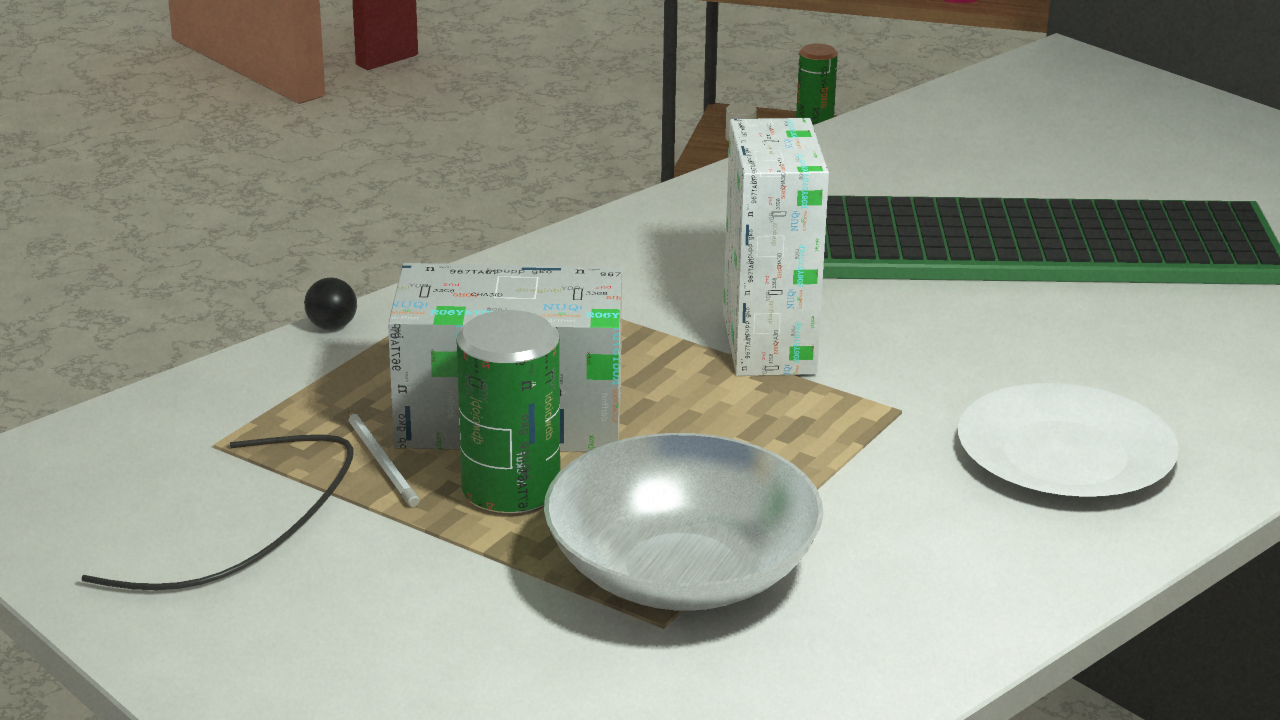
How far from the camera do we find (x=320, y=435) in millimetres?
1541

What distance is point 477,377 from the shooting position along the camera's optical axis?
1415mm

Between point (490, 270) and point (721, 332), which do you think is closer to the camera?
point (490, 270)

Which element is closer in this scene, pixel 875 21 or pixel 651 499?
pixel 651 499

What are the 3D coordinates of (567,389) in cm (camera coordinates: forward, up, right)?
(150.9, -2.0, -4.9)

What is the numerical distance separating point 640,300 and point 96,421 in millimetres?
428

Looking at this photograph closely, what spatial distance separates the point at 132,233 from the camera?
3.509 m

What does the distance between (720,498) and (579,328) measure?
0.149 meters

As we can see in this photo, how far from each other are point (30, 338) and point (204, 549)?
1882 mm

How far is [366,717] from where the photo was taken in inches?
50.52

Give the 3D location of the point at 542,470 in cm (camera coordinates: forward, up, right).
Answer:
(145.3, -7.2, -6.4)

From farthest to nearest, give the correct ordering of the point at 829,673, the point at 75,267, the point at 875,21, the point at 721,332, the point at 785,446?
the point at 875,21
the point at 75,267
the point at 721,332
the point at 785,446
the point at 829,673

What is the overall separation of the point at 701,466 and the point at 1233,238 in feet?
1.915

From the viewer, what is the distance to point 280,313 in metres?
3.283

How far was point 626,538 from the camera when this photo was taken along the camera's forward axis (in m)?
1.433

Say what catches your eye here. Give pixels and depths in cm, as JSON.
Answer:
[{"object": "box", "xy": [487, 289], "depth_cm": 152.9}, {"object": "keyboard", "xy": [1049, 240], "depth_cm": 179.7}]

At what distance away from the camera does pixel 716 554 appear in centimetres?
142.0

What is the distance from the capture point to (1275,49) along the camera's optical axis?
6.770ft
